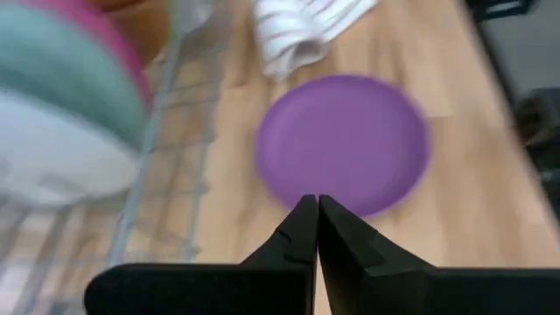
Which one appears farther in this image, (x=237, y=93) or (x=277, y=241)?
(x=237, y=93)

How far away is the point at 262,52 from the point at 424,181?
28.0cm

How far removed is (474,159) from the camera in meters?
0.30

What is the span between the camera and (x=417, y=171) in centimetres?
29.2

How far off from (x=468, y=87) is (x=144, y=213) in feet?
1.44

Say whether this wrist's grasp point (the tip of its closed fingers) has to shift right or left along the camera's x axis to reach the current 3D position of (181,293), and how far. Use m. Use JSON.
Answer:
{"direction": "left", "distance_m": 0.023}

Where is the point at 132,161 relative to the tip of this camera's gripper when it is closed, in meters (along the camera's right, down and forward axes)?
(-0.145, -0.018, 0.143)

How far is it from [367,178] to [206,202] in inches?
7.68

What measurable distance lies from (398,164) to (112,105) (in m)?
0.29

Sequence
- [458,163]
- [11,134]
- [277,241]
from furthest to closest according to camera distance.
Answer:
[458,163] → [11,134] → [277,241]

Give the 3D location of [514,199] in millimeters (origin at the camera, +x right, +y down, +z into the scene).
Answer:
(230, 38, 276)

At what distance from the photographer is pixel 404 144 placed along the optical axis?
1.048 ft

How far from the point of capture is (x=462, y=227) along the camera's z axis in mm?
274

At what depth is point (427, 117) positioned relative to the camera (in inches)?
13.40

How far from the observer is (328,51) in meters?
0.43

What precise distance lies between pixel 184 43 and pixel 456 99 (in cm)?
45.1

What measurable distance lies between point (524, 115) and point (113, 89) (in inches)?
15.80

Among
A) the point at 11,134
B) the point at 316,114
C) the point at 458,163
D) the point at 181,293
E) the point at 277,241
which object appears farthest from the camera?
the point at 316,114

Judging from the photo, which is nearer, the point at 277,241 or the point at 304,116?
the point at 277,241

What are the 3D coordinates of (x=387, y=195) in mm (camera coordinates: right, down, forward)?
(110, 37, 297)

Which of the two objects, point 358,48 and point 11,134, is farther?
point 358,48

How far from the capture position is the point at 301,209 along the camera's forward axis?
0.09 meters

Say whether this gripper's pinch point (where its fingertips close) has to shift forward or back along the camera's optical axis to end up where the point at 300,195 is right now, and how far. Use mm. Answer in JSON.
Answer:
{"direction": "forward", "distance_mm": 210}

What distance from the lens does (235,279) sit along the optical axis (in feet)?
0.11

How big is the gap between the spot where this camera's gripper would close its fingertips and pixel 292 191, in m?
0.21

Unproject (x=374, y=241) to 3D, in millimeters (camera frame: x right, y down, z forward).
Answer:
(23, 20, 69)

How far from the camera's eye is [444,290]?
3.5cm
